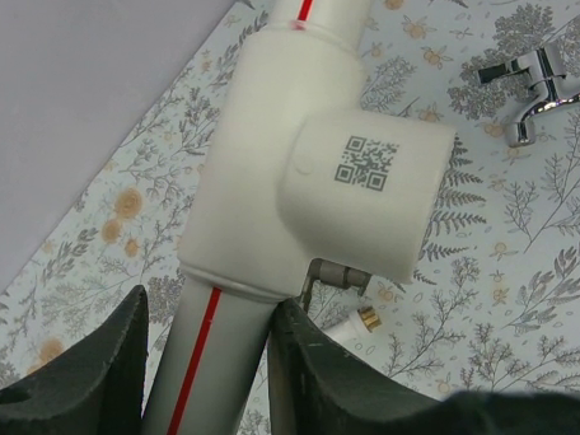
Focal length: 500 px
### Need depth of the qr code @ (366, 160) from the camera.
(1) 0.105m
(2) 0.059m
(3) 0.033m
1

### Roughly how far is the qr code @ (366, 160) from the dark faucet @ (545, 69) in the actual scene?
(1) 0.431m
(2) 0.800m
1

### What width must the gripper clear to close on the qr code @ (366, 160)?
0.010m.

